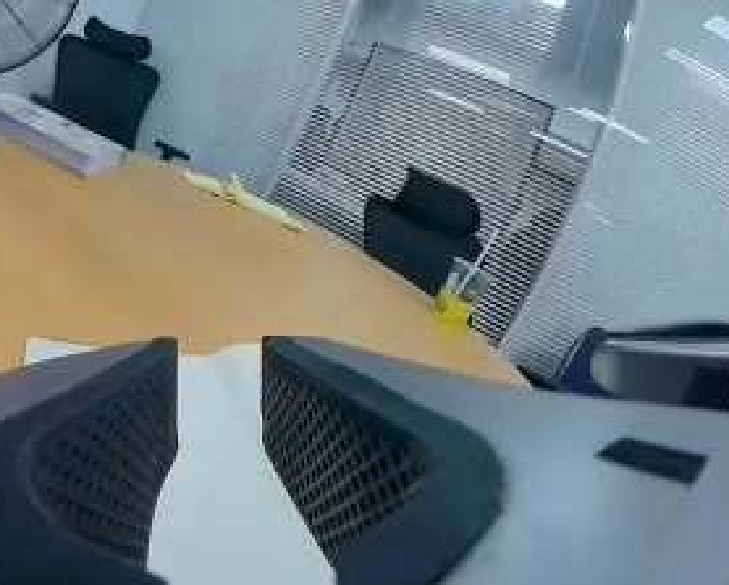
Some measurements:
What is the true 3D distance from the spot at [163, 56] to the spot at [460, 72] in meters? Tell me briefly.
roughly 1.38 metres

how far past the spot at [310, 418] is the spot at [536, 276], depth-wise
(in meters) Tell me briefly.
Close to 1.48 metres.

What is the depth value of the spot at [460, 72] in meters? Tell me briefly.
That's 1.42 metres.

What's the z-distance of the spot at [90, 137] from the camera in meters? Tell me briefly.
0.55 metres.

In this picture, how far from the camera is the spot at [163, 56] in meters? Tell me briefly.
1.49 metres, roughly.

